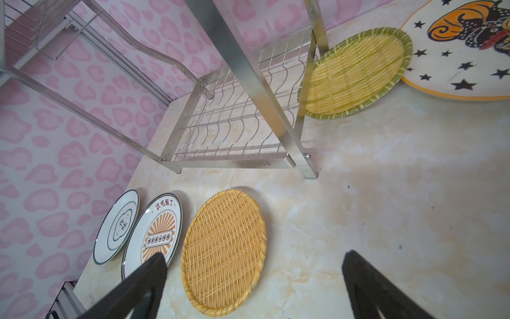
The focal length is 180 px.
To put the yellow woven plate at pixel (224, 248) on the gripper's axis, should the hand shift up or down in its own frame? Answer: Down.
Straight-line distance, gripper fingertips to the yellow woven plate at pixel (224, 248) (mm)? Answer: 235 mm.
